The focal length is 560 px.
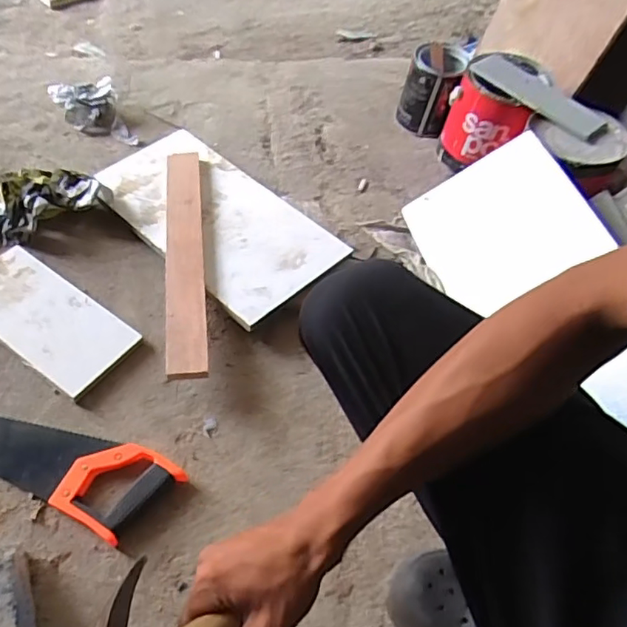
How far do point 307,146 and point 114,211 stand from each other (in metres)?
0.405

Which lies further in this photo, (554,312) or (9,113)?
(9,113)

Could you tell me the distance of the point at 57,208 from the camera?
86.4 cm

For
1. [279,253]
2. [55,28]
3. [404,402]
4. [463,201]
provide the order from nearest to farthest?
[404,402] < [279,253] < [463,201] < [55,28]

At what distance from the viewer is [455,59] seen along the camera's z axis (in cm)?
114.7

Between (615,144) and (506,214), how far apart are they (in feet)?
0.601

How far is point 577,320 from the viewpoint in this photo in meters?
0.381

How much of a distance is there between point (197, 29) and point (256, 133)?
440mm

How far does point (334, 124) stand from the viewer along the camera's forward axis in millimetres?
1167

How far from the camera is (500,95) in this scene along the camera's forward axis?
1.037 meters

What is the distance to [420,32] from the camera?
159.7cm

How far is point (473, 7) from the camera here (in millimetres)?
1678

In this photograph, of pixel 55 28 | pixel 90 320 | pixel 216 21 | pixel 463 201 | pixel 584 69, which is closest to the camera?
pixel 90 320

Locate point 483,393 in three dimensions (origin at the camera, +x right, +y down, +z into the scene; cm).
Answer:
(10.9, 5.5, 38.1)

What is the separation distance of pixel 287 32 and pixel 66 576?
1.328 metres

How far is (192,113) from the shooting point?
3.658 feet

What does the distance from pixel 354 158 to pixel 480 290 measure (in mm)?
371

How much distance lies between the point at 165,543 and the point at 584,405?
1.502 feet

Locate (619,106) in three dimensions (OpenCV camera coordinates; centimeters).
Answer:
(53.9, -36.2, 114.4)

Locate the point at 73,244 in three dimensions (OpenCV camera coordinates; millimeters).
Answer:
(-389, -110, 868)

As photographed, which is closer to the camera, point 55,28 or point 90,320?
point 90,320

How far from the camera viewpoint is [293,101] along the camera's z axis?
119.5 centimetres

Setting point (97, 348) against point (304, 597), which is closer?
point (304, 597)
